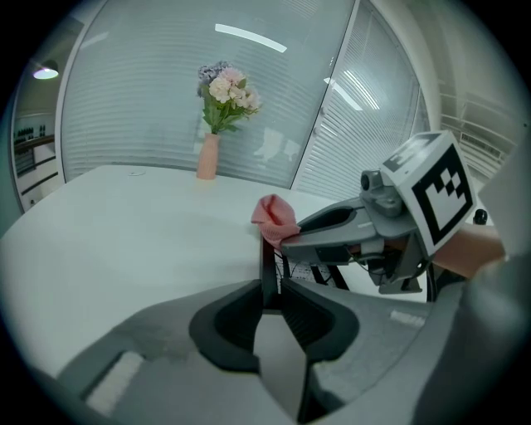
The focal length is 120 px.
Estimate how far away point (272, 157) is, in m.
0.464
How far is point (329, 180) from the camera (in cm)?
60.7
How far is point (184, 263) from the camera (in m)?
0.111
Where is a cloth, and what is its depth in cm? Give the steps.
Position in the image: (274, 216)
Endpoints: (259, 200), (289, 236)
Size in pixels = √((289 - 259)² + (236 - 200)²) = 47 px
Physical size ≈ 5.7 cm
Distance from the camera = focal length × physical size / size in pixels = 120 × 5.7 / 47 = 14.6 cm
